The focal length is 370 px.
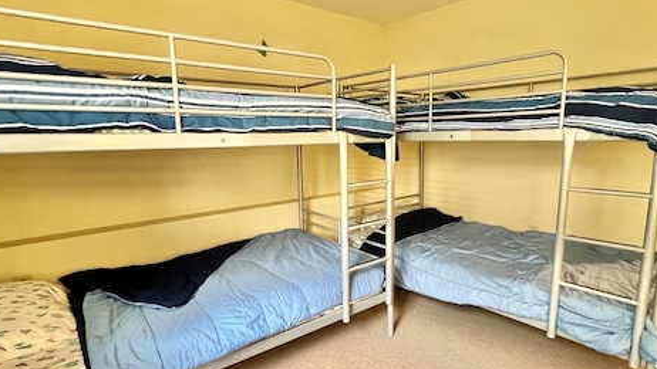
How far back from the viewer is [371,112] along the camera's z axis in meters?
2.19

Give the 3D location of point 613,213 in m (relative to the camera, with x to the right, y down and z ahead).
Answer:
(2.17, 0.22, 2.70)

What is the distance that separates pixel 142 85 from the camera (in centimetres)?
150

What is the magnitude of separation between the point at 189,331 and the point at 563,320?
192 cm

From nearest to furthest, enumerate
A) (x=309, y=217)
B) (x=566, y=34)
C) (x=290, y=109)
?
(x=290, y=109), (x=566, y=34), (x=309, y=217)

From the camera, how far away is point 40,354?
1.55m

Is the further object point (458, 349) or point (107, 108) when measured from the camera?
point (458, 349)

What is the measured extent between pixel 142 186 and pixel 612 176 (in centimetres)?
347

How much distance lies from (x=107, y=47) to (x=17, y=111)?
1.45 metres

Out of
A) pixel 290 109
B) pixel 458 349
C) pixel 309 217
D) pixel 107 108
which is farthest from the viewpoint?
pixel 309 217

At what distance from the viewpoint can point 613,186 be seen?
268 cm

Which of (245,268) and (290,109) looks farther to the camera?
(245,268)

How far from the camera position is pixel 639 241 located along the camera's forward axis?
8.54ft

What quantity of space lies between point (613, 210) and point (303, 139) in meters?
2.45

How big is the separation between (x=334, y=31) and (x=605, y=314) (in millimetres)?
3176

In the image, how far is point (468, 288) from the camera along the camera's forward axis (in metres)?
2.31

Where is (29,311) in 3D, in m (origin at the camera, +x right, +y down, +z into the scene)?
(-1.35, 0.58, 1.73)

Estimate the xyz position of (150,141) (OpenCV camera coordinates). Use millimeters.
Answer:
(-720, -174, 1548)

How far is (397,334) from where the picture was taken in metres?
2.56

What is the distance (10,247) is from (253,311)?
1.57 metres

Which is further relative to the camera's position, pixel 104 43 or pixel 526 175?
pixel 526 175

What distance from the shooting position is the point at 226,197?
3109 millimetres

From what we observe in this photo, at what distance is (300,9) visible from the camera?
11.2 ft
